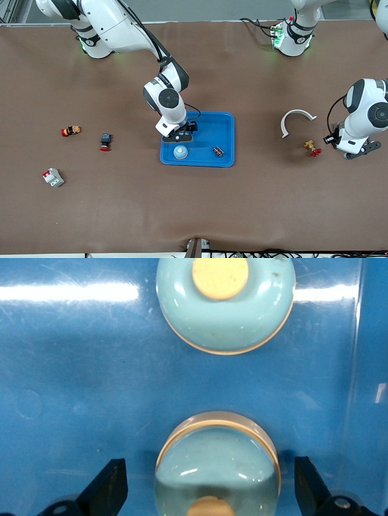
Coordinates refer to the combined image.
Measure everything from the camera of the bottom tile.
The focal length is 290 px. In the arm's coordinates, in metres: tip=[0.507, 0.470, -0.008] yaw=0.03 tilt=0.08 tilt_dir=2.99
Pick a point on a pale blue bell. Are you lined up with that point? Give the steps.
Pale blue bell: pixel (225, 291)
Spot straight below the gripper: (210, 462)
Error right in the picture ≈ 0.015 m
Error up in the picture ≈ 0.089 m
Picture right, in the arm's axes = (cos(yaw), sin(yaw)) = (cos(0.03), sin(0.03)) = (1.000, 0.030)
Picture up, in the arm's axes = (-sin(yaw), cos(yaw)) = (-0.030, 1.000)
Move = error right · picture right + error up · picture up = 0.015 · (1.000, 0.030) + 0.089 · (-0.030, 1.000) = (0.012, 0.089) m
New position = tip + move = (0.507, 0.470) + (0.012, 0.089) = (0.519, 0.559) m
Distance to move = √(0.012² + 0.089²) = 0.090 m
Lined up (within 0.02 m)? 0.090 ≥ 0.02, so no
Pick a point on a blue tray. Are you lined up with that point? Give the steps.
Blue tray: pixel (58, 372)
Spot straight below the gripper: (210, 462)
Error right in the picture ≈ -0.079 m
Error up in the picture ≈ 0.054 m
Picture right, in the arm's axes = (cos(yaw), sin(yaw)) = (cos(0.03), sin(0.03)) = (1.000, 0.030)
Picture up, in the arm's axes = (-sin(yaw), cos(yaw)) = (-0.030, 1.000)
Move = error right · picture right + error up · picture up = -0.079 · (1.000, 0.030) + 0.054 · (-0.030, 1.000) = (-0.081, 0.052) m
New position = tip + move = (0.507, 0.470) + (-0.081, 0.052) = (0.426, 0.522) m
Distance to move = √((-0.081)² + 0.052²) = 0.096 m
Lined up (within 0.02 m)? 0.096 ≥ 0.02, so no
